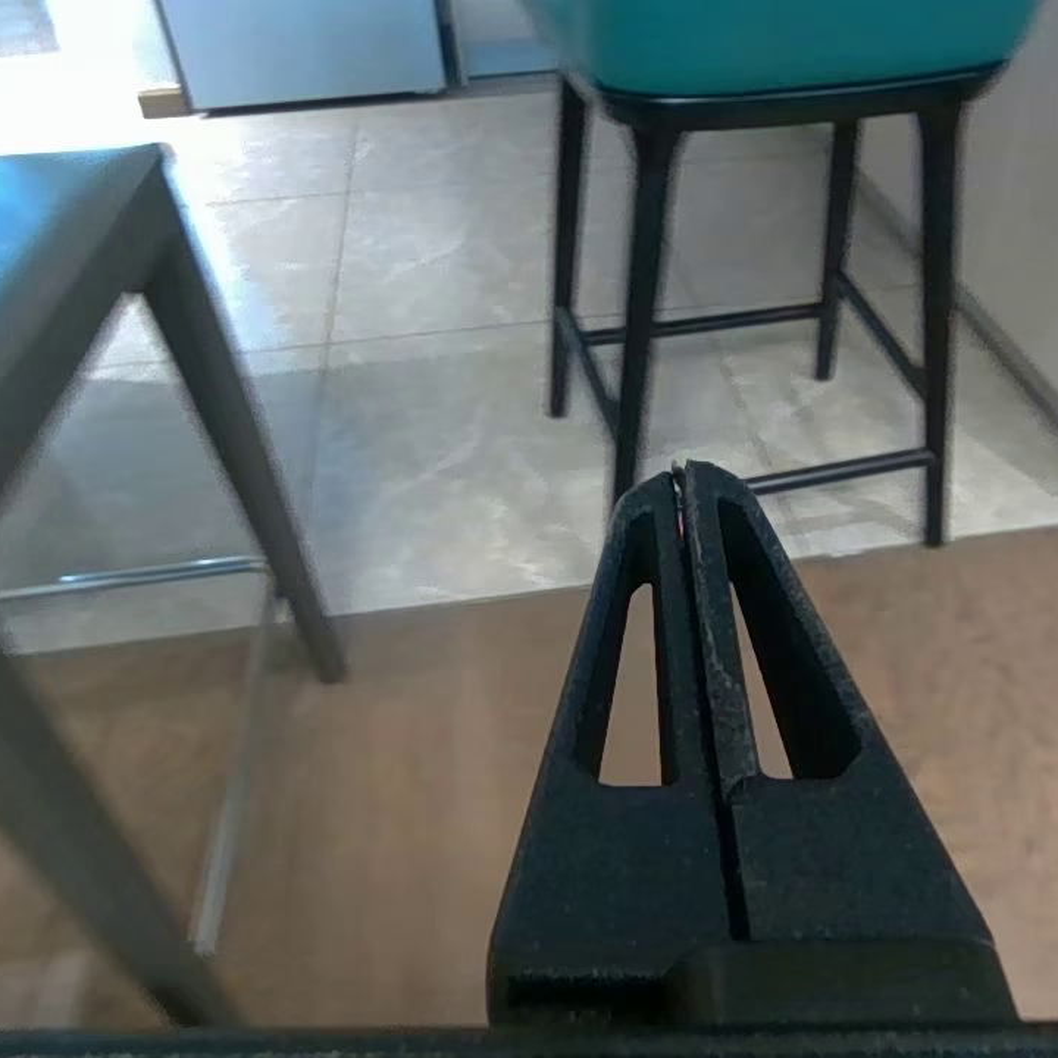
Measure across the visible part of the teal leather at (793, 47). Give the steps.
Real size ≈ 38.4 cm
Edges: (553, 47), (1016, 47)
Apparent size = 1016 - 553 = 463 px
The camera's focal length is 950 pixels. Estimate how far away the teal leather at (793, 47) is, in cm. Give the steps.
Distance from the camera = focal length · real size / apparent size = 950 · 38.4 / 463 = 78.8 cm
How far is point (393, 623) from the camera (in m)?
1.10
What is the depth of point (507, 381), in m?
1.46
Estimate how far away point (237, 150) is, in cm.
216.0
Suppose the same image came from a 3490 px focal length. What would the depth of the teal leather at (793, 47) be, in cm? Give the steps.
Distance from the camera = focal length · real size / apparent size = 3490 · 38.4 / 463 = 289.5 cm
